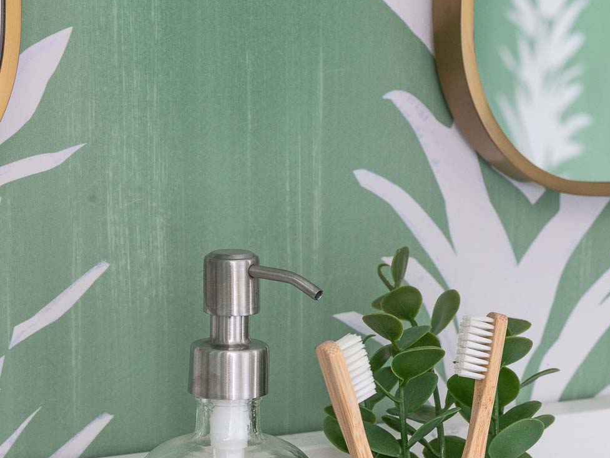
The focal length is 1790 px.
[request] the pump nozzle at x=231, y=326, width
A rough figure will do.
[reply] Just about 5 cm.
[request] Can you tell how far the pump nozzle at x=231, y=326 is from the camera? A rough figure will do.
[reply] Estimated at 79 cm.
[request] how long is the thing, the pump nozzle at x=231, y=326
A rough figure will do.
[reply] close to 7 cm
